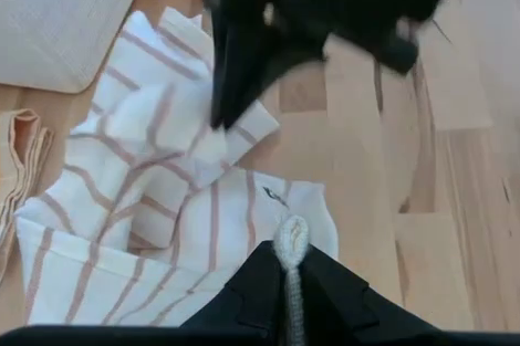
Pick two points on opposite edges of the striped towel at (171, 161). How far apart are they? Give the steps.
Actual span ≈ 21.0 cm
Edges: (18, 228), (272, 119)
Apparent span = √((272 − 18)² + (228 − 119)²) = 276 px
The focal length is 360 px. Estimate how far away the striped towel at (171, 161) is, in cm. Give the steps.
Depth = focal length × actual span ÷ apparent span = 360 × 21.0 ÷ 276 = 27.4 cm
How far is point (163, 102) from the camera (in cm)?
24.5
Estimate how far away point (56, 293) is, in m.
0.230
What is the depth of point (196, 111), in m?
0.254
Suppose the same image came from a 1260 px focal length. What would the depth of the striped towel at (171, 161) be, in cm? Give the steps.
Depth = focal length × actual span ÷ apparent span = 1260 × 21.0 ÷ 276 = 95.9 cm
